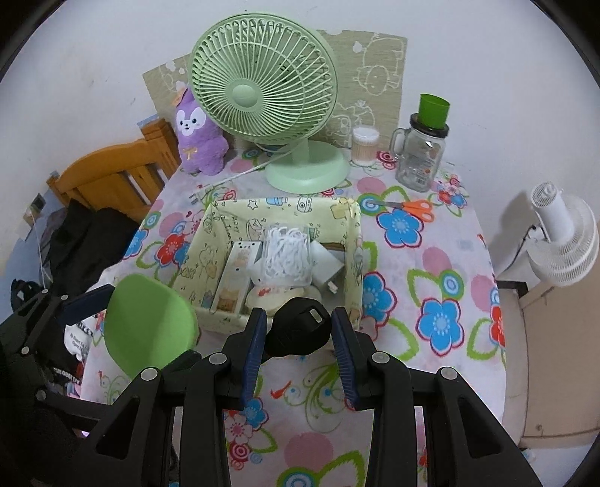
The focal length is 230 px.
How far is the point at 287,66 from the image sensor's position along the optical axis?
0.188 metres

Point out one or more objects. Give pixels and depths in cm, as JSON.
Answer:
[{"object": "yellow patterned fabric box", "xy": [210, 239], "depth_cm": 28.4}, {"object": "cotton-swab tub", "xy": [366, 146], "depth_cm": 40.3}, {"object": "green desk fan", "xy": [262, 97], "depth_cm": 22.9}, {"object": "purple plush toy", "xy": [198, 138], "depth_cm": 41.5}, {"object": "flowered tablecloth", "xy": [412, 262], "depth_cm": 31.8}, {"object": "wooden chair", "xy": [113, 180], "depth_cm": 61.5}]

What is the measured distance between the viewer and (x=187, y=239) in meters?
0.390

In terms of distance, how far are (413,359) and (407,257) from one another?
15.2 centimetres

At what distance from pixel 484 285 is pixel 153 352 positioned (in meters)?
0.421

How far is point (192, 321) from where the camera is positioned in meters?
0.119

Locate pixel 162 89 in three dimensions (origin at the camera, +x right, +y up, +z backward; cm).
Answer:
(-33.6, 41.4, -38.3)

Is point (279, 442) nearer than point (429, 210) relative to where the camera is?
Yes

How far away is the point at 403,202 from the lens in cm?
38.2

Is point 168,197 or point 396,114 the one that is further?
point 168,197

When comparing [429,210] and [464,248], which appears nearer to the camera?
[464,248]

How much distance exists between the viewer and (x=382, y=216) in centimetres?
37.0

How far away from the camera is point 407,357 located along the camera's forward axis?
9.74 inches

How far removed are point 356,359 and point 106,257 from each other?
3.000 feet

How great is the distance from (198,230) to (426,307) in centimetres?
31.8

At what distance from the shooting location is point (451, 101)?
32.8 centimetres

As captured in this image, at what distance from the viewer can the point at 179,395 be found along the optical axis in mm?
62

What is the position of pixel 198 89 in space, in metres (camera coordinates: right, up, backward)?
(-0.143, 0.241, -0.246)
